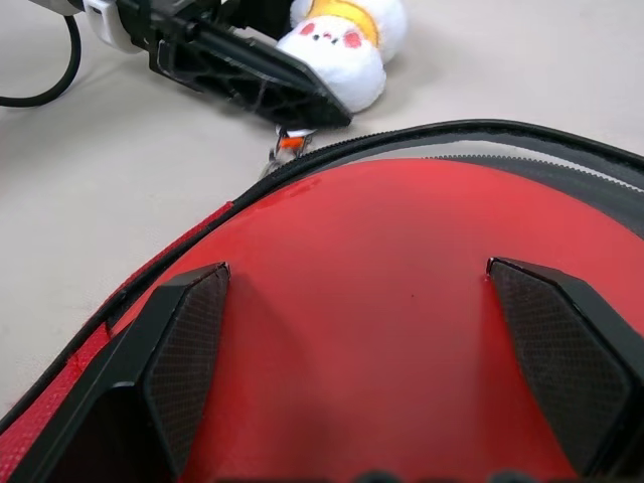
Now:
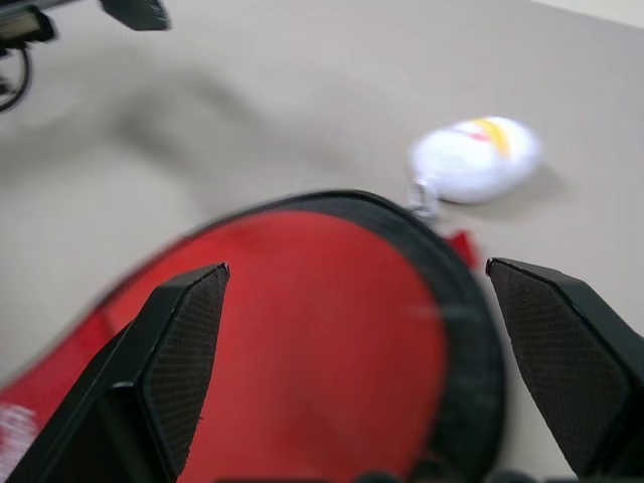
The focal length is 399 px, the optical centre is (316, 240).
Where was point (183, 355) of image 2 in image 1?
on the gripper
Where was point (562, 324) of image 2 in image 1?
on the gripper
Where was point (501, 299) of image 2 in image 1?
on the gripper
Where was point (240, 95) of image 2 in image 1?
hidden
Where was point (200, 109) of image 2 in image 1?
hidden
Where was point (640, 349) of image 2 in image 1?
on the gripper
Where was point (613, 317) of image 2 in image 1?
on the gripper
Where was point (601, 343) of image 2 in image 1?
on the gripper
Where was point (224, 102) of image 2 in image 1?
hidden
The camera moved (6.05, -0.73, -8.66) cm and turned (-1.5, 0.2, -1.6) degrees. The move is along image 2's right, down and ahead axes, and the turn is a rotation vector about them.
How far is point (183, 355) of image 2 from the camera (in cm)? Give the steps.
In image 1: it moves with the camera, so can't triangulate
Depth ≈ 7.2 cm
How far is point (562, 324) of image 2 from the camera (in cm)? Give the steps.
In image 1: it moves with the camera, so can't triangulate
Depth ≈ 7.2 cm
